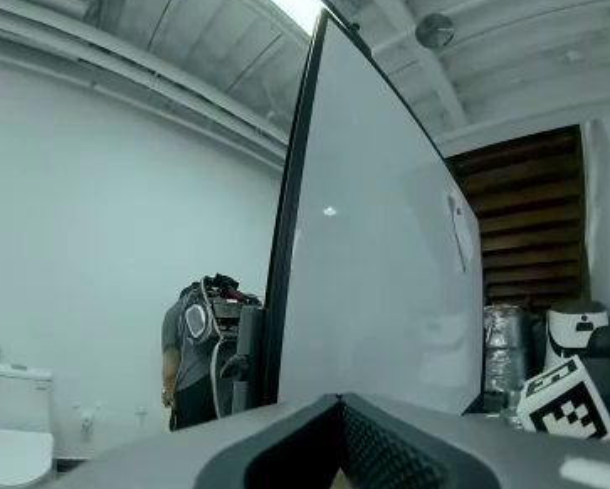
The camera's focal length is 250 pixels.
how far between the spot at (468, 79) and the spot at (380, 51)
Give it in feet. Roughly is fine.

3

The spot at (128, 125) — depth? Give it in feet. Roughly is fine.

6

The spot at (274, 184) — depth? Give it in feet. Roughly is fine.

8

the spot at (462, 340) further from lens than the spot at (110, 409)
Answer yes or no.

No

